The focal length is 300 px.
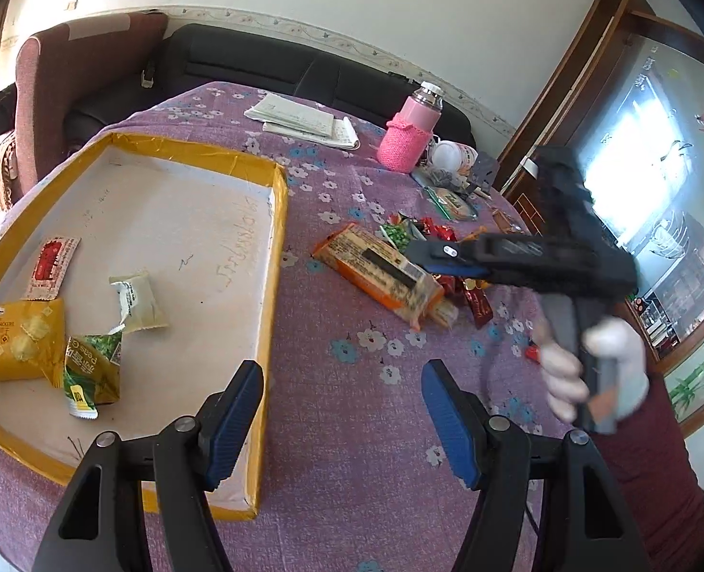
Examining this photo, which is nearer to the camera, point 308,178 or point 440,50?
point 308,178

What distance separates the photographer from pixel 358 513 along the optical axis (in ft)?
0.482

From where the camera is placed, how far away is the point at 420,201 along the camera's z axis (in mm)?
464

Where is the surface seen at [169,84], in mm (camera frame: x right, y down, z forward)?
(-907, -1022, 1017)

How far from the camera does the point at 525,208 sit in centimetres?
127.2

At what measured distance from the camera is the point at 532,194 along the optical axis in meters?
1.242

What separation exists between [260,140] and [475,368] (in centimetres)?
39.6

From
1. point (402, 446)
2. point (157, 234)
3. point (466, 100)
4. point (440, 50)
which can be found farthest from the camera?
point (466, 100)

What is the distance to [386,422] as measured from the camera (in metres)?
0.202

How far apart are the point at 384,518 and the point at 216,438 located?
15.0 cm

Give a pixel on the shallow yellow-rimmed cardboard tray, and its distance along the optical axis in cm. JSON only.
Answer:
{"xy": [275, 242], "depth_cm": 22.3}

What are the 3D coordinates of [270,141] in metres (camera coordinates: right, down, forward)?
(-0.115, -0.206, 0.374)

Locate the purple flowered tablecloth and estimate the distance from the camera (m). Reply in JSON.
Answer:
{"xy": [357, 453], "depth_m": 0.177}

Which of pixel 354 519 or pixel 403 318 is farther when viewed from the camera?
pixel 403 318

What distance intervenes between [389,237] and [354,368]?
17.0 cm

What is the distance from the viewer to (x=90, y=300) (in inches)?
5.92

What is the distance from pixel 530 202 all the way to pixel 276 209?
4.654 feet

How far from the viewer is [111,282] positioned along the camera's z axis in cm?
16.5

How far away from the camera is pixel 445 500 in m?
0.173
